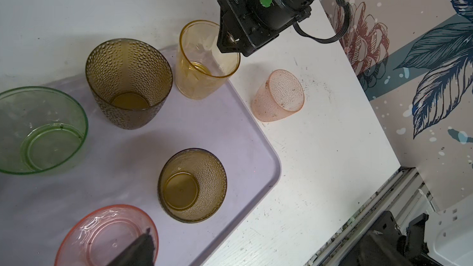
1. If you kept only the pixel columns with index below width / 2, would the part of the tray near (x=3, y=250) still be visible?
yes
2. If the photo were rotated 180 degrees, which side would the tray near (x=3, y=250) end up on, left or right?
right
